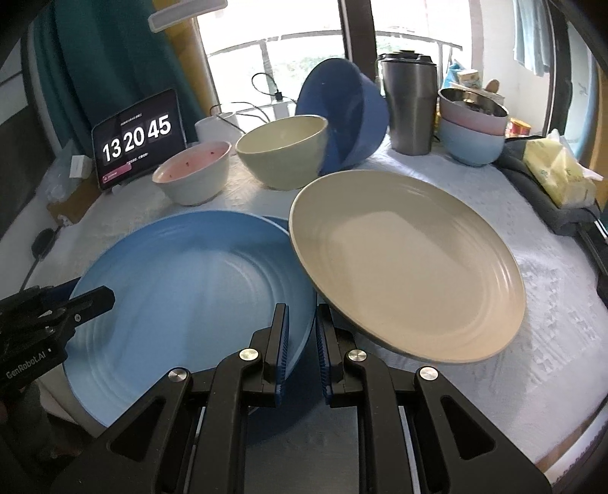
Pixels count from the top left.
Q: From the camera, how far is the point at (458, 141) in centimetres? Return JSON.
A: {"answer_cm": 26}
Q: I'd like the distance from the camera to the point at (449, 186). Give it in centimetres. Return JSON.
A: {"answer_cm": 25}
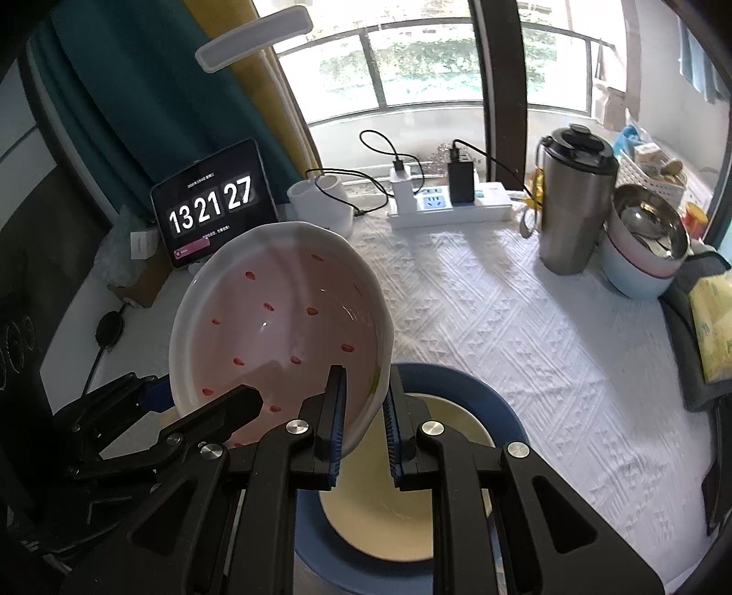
Q: From the camera, how far is the point at (555, 191) in centimetres? Return JSON.
A: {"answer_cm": 22}
Q: I'd like the distance from the camera to the point at (510, 417). Give it in centimetres. Return JSON.
A: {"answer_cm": 15}
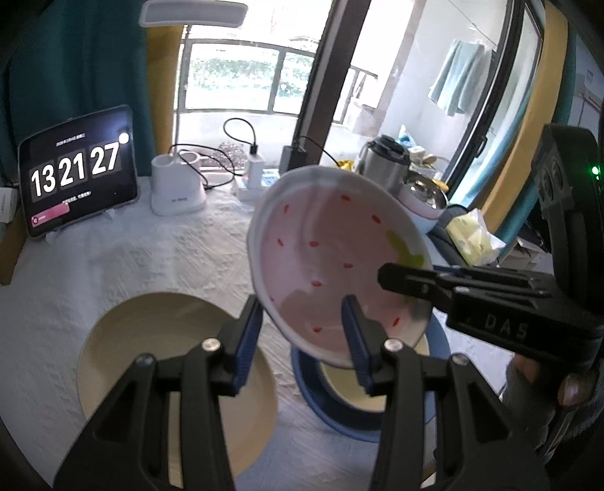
Q: From the camera, how far is the point at (168, 378) in centimetres? Return JSON.
A: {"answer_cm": 6}
Q: I'd like the distance from the camera to the point at (167, 366). Give it in centimetres. Return JSON.
A: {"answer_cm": 7}
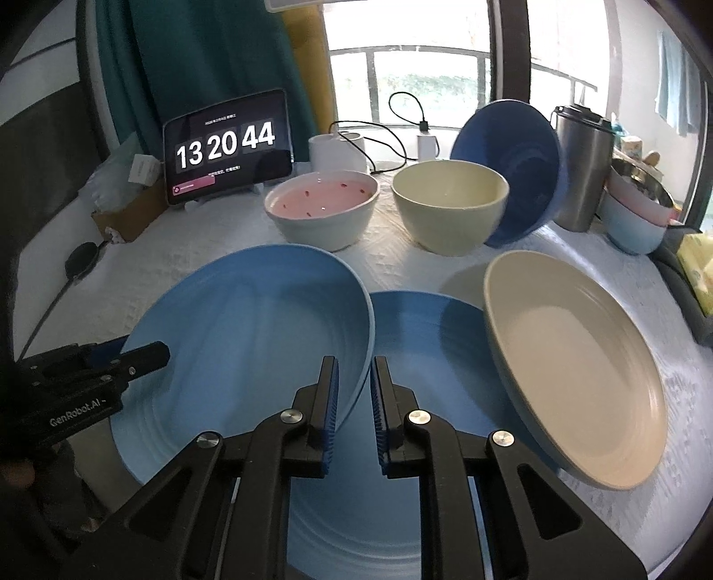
Q: From the camera, how far is the point at (188, 241) in centimetres? Return JSON.
A: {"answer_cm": 33}
Q: I'd like the distance from the camera to the point at (431, 61). Give it in centimetres. Return JSON.
A: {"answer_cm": 128}
